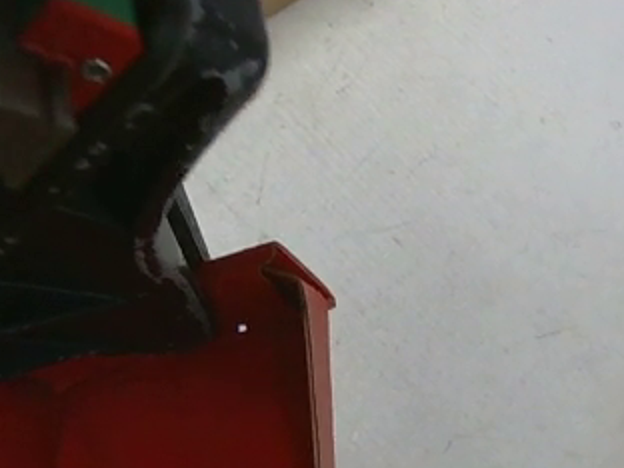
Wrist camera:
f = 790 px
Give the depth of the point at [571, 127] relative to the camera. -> 361 millimeters.
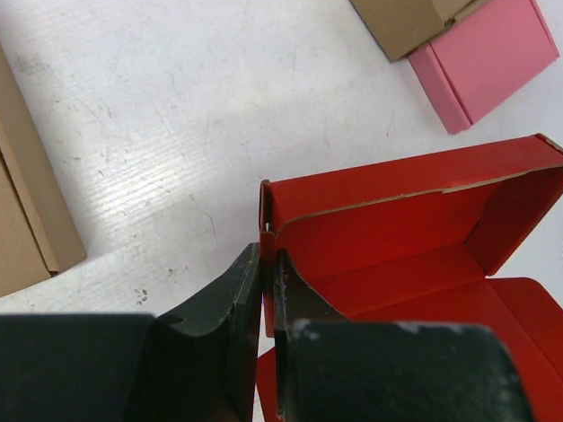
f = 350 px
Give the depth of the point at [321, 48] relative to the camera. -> 290 millimeters.
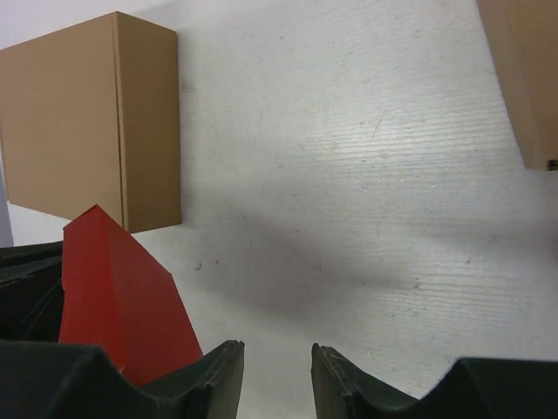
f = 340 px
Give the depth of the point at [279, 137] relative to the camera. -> 264 millimeters.
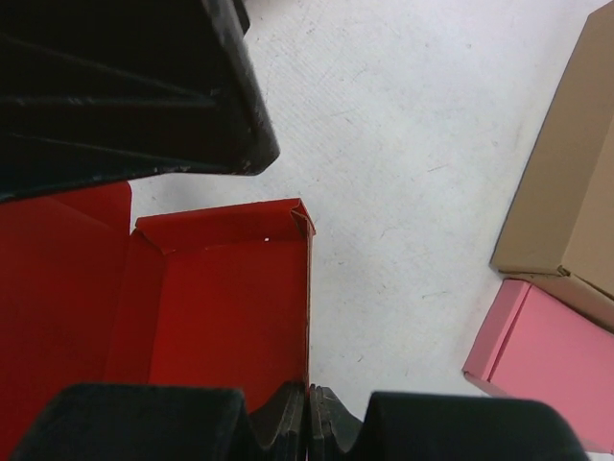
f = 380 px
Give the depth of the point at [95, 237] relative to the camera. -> 161 millimeters.
